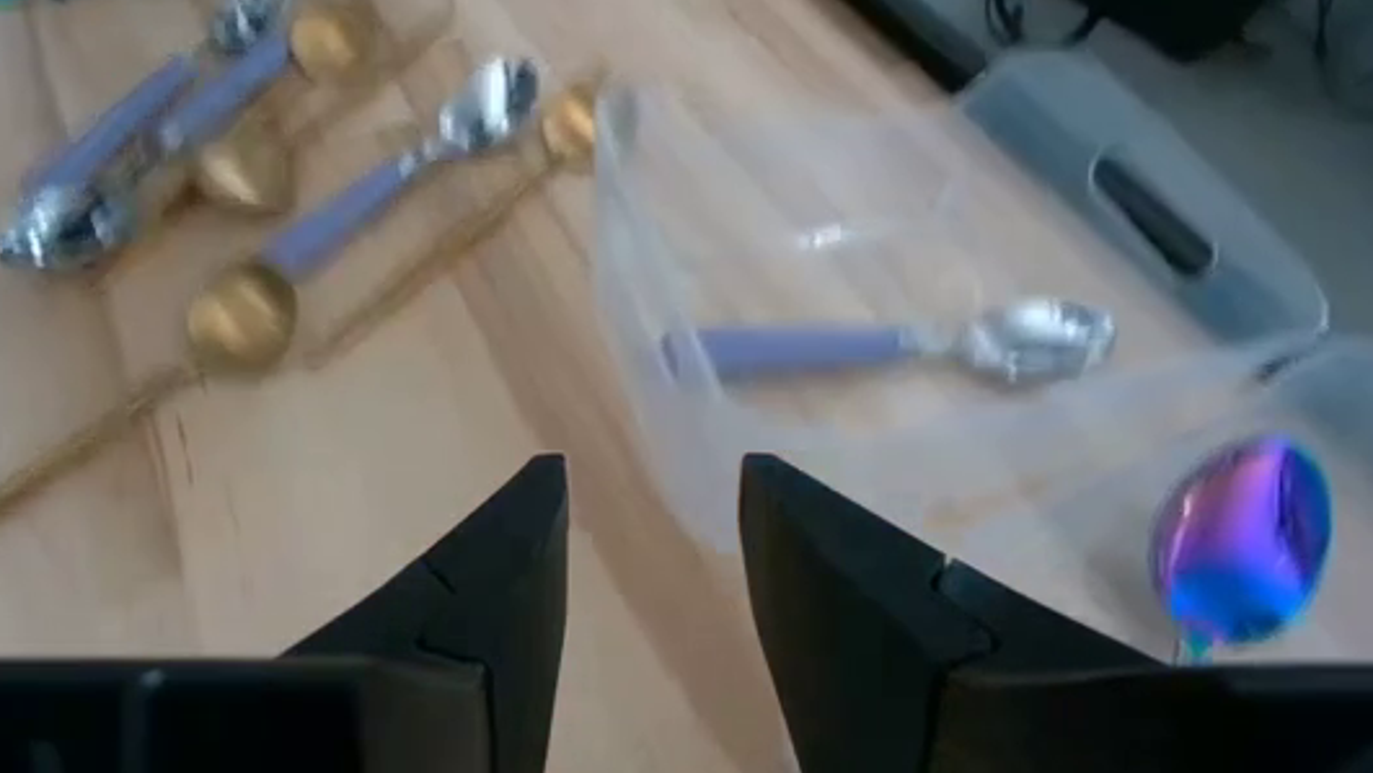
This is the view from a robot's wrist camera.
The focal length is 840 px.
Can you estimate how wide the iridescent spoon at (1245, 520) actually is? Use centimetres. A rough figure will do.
5 centimetres.
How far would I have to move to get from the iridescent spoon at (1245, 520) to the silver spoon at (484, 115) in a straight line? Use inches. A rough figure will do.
12 inches.
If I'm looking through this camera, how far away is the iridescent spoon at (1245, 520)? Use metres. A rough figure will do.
0.24 metres.
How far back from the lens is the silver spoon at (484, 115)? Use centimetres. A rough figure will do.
35 centimetres.
